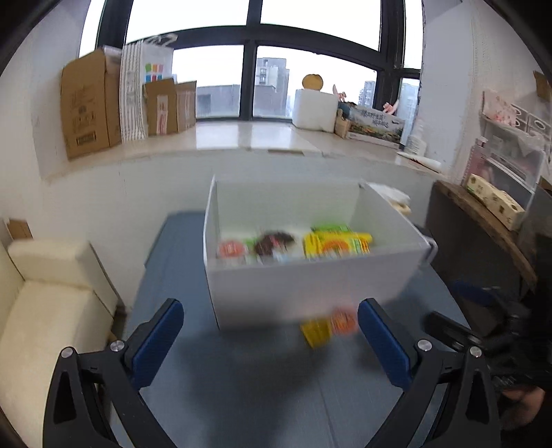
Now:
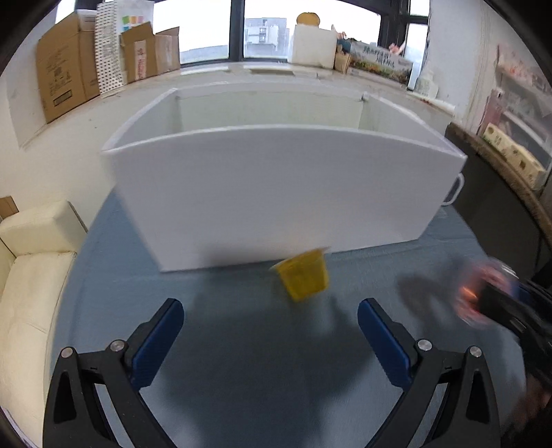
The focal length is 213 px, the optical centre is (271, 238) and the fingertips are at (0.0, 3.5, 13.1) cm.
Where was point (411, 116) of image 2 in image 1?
[397, 204]
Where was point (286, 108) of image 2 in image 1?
[298, 197]
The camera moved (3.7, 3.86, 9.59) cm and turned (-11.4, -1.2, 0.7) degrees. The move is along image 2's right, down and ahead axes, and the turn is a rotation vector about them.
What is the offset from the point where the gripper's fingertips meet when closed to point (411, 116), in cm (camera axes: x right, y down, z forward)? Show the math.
Same point in image 1: (397, 204)
Lens distortion: too large to triangulate
Estimated depth ≈ 18.2 cm
Right of the camera ≈ 16.7 cm
Down from the camera ≈ -14.5 cm
From the fingertips = (right, down, depth) − fingertips = (16.7, -14.5, 18.2) − (0.0, 3.5, 13.1) = (16.7, -18.0, 5.1) cm
Between the fingers? no
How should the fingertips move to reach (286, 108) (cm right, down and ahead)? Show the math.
Same point in image 1: (298, 197)
Lens distortion: too large to triangulate
Estimated depth ≈ 26.3 cm
Right of the camera ≈ 2.0 cm
Down from the camera ≈ -18.6 cm
From the fingertips = (right, down, depth) − fingertips = (2.0, -18.6, 26.3) − (0.0, 3.5, 13.1) = (2.0, -22.1, 13.2) cm
Between the fingers? no
